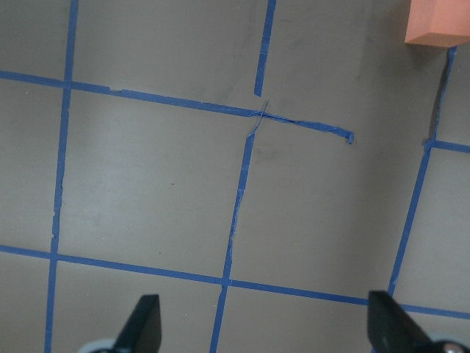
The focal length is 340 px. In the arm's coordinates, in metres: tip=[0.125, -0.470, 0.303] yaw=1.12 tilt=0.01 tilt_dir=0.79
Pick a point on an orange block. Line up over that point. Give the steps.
Orange block: at (438, 22)
Going straight down, the gripper lands at: (244, 195)
Gap right in the image ≈ 0.215 m
Gap up in the image ≈ 0.199 m
Image right, in the arm's axes = (cos(yaw), sin(yaw)) = (cos(1.12), sin(1.12)) = (0.436, 0.900)
Image up, in the arm's axes = (-sin(yaw), cos(yaw)) = (-0.900, 0.436)
Move = gap right × image right + gap up × image up = 0.215 × (0.436, 0.900) + 0.199 × (-0.900, 0.436) = (-0.085, 0.280) m
Target = tip + move = (0.125, -0.470) + (-0.085, 0.280) = (0.040, -0.190) m
Distance to move = √((-0.085)² + 0.280²) = 0.293 m
Lined up already (within 0.02 m)? 0.293 ≥ 0.02, so no
